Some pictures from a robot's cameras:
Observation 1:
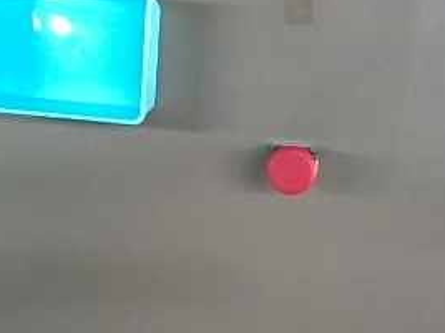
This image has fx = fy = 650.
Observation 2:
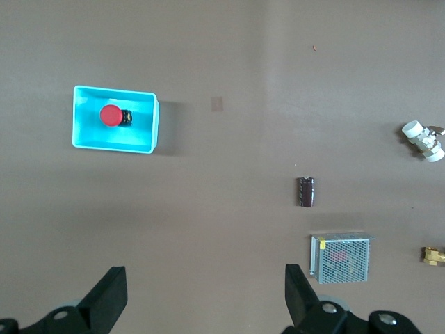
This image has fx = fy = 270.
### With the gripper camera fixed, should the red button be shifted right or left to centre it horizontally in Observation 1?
Left.

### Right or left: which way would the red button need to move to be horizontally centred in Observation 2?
Right.

